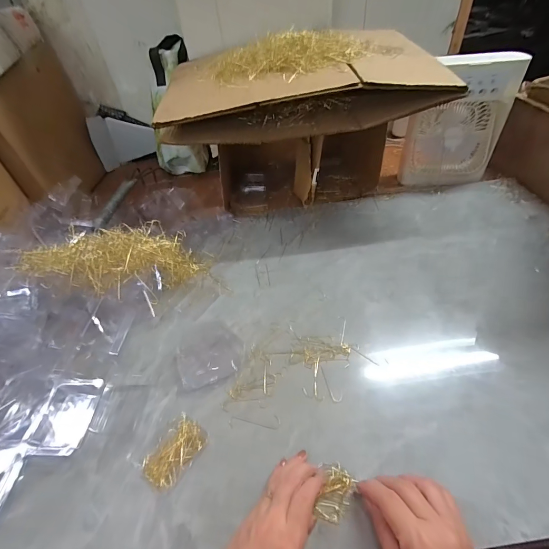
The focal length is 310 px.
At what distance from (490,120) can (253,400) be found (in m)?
0.78

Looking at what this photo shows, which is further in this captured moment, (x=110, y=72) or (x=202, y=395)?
(x=110, y=72)

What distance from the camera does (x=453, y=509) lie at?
285mm

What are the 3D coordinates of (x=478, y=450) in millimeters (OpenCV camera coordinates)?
(231, 199, 351)

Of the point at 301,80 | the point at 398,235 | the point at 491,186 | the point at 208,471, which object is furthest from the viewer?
the point at 491,186

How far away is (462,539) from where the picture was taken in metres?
0.26

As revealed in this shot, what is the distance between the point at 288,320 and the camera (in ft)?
1.63

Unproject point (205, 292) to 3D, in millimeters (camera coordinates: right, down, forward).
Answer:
(-122, 31, 552)

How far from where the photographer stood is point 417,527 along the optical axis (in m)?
0.26

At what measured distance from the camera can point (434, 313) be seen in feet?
1.59

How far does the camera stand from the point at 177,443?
373mm

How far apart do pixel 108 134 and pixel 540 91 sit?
109.0 centimetres

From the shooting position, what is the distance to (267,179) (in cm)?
81.4

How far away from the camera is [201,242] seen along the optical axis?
0.65 meters

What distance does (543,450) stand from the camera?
1.146 ft

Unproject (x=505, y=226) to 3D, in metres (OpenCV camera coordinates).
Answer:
(0.461, -0.095, 0.620)

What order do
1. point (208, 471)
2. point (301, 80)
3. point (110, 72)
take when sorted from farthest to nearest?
1. point (110, 72)
2. point (301, 80)
3. point (208, 471)

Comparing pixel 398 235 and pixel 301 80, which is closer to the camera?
pixel 301 80

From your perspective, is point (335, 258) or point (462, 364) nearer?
point (462, 364)

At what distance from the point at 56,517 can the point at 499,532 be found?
0.46 metres

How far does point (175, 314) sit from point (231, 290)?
0.10 meters

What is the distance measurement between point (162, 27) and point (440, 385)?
1.02 metres

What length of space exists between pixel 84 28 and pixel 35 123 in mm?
302
